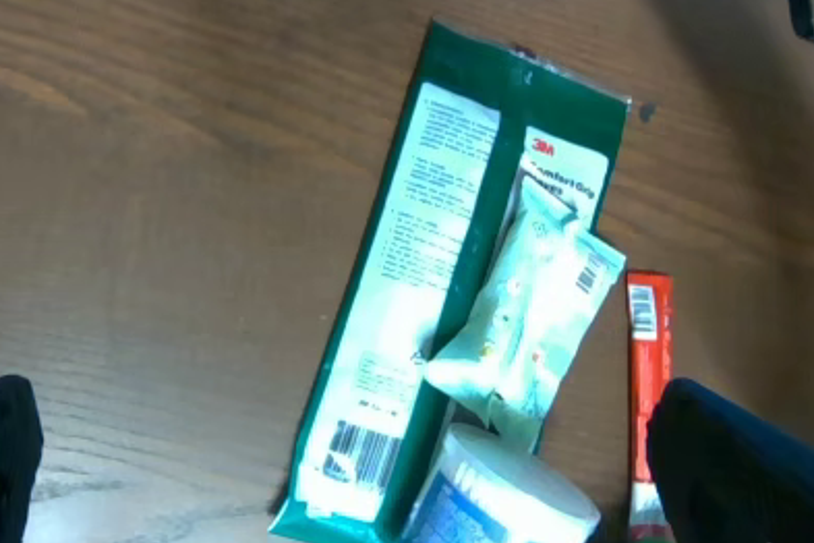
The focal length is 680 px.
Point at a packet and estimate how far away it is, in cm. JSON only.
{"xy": [502, 365], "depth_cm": 35.3}
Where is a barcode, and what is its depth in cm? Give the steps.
Position in the image: (363, 448)
Edge pixels: (330, 447), (392, 467)
Span in the image = sqrt((392 - 330)^2 + (467 - 447)^2) = 65 px
Real span: about 3.5 cm
Depth = focal length * real span / span in the image = 680 * 3.5 / 65 = 36.6 cm
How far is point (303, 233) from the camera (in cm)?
38.1
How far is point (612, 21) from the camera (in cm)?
44.8
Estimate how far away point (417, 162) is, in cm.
39.0
